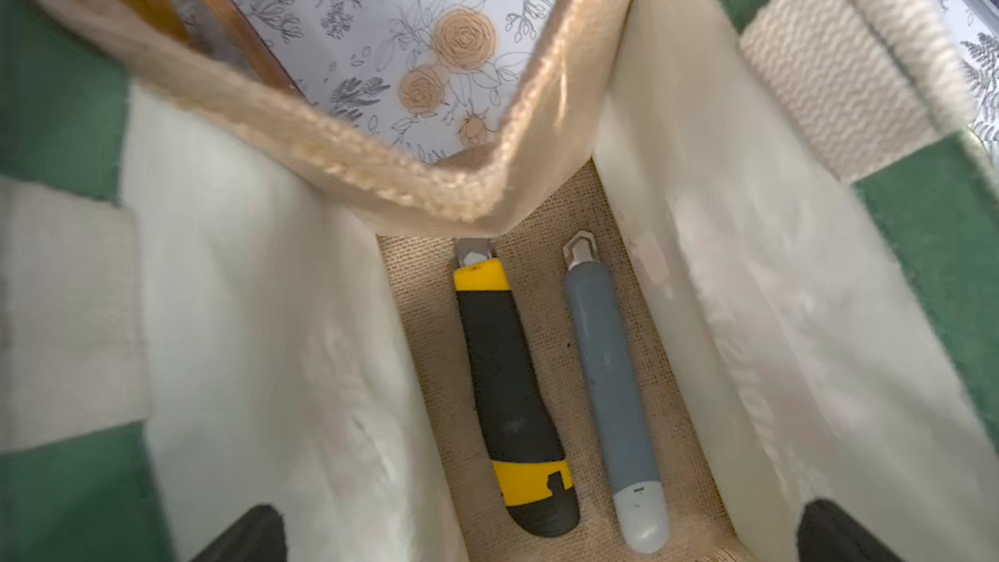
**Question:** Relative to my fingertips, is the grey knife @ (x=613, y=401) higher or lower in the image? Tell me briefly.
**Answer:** In the image, the grey knife @ (x=613, y=401) appears higher than the fingertips.

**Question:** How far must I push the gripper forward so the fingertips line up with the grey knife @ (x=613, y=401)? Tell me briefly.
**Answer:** 0.167 meters or so.

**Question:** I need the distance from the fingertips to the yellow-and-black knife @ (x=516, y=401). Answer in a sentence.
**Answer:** It's 0.205 meters.

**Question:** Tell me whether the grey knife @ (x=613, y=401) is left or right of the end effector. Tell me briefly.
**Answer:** Right!

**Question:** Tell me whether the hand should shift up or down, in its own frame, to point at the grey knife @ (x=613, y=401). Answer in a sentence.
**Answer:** The gripper should go down.

